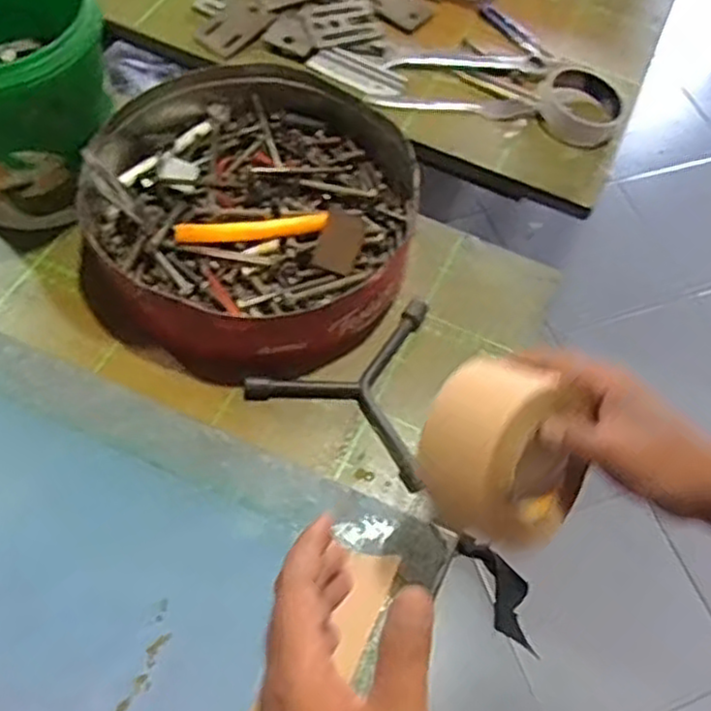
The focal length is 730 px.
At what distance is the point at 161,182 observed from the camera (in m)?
0.64

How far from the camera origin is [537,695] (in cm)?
133.3

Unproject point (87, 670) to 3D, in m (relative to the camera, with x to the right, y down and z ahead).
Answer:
(-0.159, 0.187, 0.435)

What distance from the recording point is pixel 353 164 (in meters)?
0.68

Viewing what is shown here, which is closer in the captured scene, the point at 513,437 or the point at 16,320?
the point at 513,437

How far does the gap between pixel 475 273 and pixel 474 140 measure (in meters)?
0.16

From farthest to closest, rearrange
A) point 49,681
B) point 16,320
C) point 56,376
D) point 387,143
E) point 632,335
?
point 632,335 > point 387,143 > point 16,320 > point 56,376 > point 49,681

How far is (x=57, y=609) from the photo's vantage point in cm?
45.1

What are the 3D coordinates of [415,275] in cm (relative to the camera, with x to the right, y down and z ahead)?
(5.3, -7.0, 64.7)

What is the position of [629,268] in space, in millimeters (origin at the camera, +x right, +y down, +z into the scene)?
(726, -230, 1929)

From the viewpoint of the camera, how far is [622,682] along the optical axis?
4.463 ft

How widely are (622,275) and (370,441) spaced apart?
156.2cm

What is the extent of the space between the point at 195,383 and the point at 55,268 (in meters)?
0.16

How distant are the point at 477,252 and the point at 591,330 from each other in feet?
4.57

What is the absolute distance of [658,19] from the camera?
84.1 cm

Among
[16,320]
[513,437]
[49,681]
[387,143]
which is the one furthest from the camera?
[387,143]

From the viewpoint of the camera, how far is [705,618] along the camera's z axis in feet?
4.43

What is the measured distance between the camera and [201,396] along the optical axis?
1.842 feet

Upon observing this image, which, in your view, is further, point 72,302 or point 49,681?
point 72,302

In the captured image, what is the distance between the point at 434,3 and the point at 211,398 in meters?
0.54

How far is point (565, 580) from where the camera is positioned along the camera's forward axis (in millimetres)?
1412

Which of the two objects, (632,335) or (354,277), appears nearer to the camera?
(354,277)

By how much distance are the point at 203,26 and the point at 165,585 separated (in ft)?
1.90
